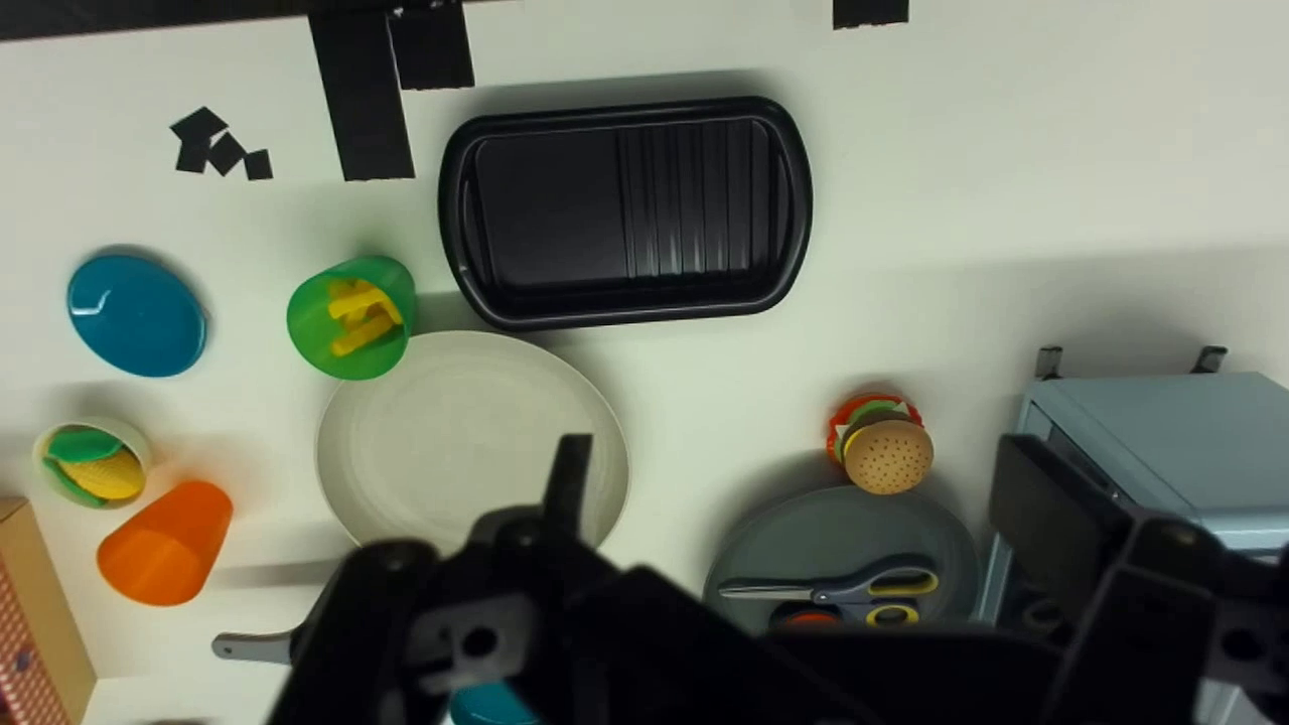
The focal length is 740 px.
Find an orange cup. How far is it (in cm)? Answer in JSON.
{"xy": [165, 545], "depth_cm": 56.4}
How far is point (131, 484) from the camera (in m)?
0.58
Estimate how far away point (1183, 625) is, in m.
0.09
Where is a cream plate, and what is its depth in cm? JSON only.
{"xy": [453, 428], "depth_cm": 60.8}
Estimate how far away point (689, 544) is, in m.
0.67
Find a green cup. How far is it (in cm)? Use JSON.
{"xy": [310, 321], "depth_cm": 49.7}
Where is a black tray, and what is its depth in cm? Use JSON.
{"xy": [549, 211], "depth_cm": 52.6}
